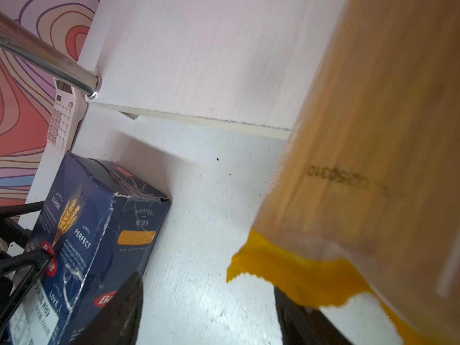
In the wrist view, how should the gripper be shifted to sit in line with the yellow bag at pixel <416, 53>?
6.8 cm to the right, then 9.1 cm up.

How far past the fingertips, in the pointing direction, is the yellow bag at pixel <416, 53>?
~0.8 cm.

